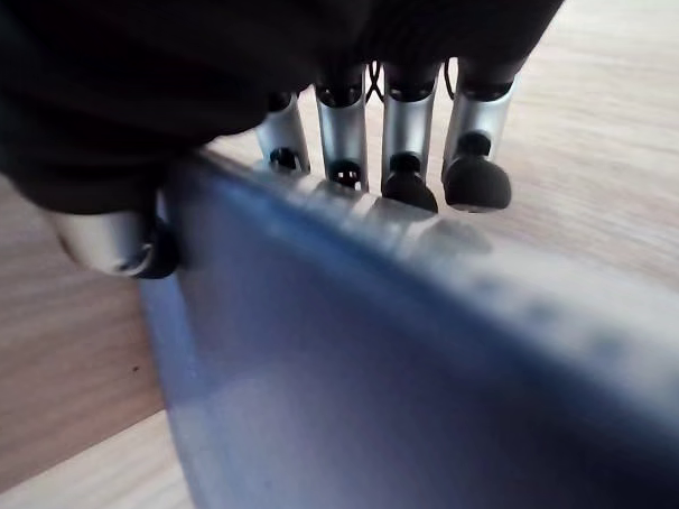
> In this picture, how far from the camera is the spot at (490, 6)?
58 mm.
> Which object lies further away from the lens, the spot at (9, 42) or the spot at (81, 249)?
The spot at (81, 249).
> How far away does the spot at (452, 443) sit from the point where this was shot?
46 mm.
> depth from camera for the spot at (317, 487)
81 mm.
> What depth does the camera see the spot at (385, 332) at?
49 mm.
> What's the z-distance of the spot at (329, 201) from the camera?
62 mm.
> Estimate the real-world distance between the spot at (385, 332) and the spot at (81, 249).
87 mm.
